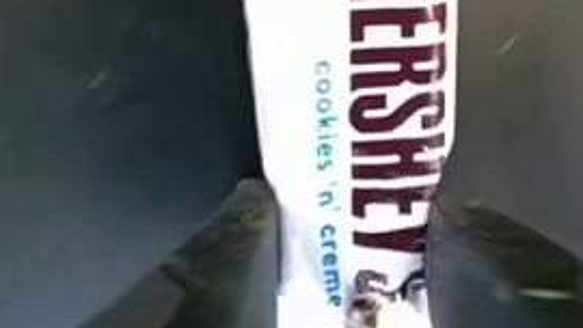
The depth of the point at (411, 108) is 10 cm.
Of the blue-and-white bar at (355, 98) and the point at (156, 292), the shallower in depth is the point at (156, 292).
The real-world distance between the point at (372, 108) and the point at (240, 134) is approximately 2 cm.
